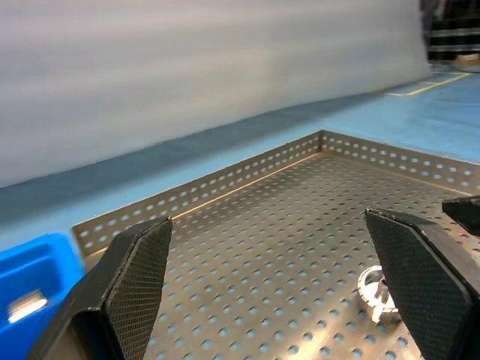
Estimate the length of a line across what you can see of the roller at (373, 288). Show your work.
Physical span ≈ 3.7 cm
Edge pixels: (366, 269), (382, 313)
Span in the image = √((382 − 366)² + (313 − 269)²) = 47 px
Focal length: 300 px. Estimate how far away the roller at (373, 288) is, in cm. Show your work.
Distance = focal length × physical span ÷ span in the image = 300 × 3.7 ÷ 47 = 23.6 cm
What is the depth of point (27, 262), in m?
0.248
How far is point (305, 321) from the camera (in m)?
0.231
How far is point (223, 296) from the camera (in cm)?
26.1
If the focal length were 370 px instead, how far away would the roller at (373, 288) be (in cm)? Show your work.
Distance = focal length × physical span ÷ span in the image = 370 × 3.7 ÷ 47 = 29.1 cm
